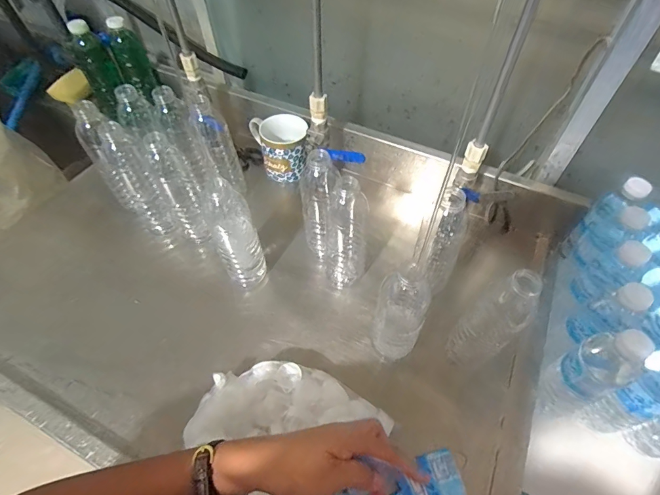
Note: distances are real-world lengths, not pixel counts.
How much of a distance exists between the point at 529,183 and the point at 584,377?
1.022ft

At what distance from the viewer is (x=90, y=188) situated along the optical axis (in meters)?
0.754

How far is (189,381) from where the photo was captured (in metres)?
0.544

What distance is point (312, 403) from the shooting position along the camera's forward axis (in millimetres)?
468

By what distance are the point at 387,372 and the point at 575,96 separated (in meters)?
0.493

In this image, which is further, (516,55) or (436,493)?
(436,493)

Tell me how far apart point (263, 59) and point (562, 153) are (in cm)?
59.3

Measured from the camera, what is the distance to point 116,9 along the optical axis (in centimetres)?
87.6

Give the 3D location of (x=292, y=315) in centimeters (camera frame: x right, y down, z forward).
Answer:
(-5.7, 10.5, 60.3)

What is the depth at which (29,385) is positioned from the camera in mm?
537

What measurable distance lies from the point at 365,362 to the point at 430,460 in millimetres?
146

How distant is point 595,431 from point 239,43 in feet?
2.973

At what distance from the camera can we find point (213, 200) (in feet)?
1.541

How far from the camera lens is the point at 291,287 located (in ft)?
2.070

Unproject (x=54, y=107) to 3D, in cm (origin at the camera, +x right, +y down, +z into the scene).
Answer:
(-71.2, -36.7, 99.9)

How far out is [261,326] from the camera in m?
0.588

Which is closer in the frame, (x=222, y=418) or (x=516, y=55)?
(x=516, y=55)

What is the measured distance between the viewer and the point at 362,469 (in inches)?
12.24

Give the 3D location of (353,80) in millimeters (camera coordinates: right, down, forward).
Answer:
(47, -315, 697)

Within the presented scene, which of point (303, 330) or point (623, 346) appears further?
point (303, 330)

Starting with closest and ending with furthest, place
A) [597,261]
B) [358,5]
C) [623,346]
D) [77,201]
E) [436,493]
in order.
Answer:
[623,346], [436,493], [597,261], [358,5], [77,201]

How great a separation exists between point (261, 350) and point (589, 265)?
1.555 feet

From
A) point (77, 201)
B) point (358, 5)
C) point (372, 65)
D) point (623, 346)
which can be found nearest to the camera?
point (623, 346)
